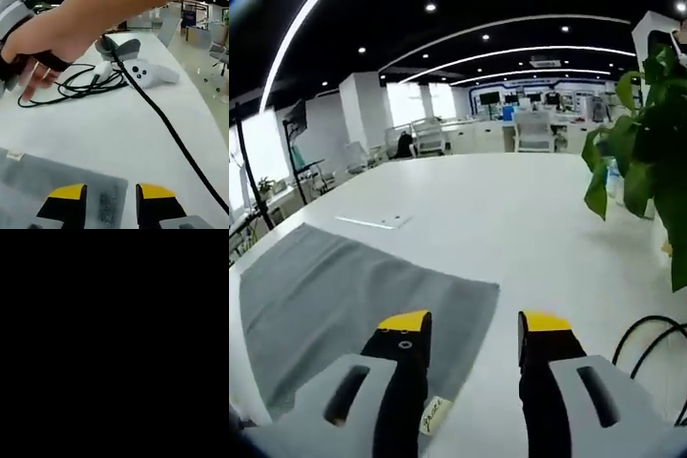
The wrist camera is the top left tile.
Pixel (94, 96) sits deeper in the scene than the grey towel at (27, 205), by 19 centimetres.
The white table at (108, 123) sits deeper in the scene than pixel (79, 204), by 17 centimetres.
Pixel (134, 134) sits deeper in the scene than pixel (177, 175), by 6 centimetres.
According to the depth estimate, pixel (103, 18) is 11 centimetres from the camera.
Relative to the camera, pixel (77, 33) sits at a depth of 12 centimetres.
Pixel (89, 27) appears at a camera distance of 12 centimetres.
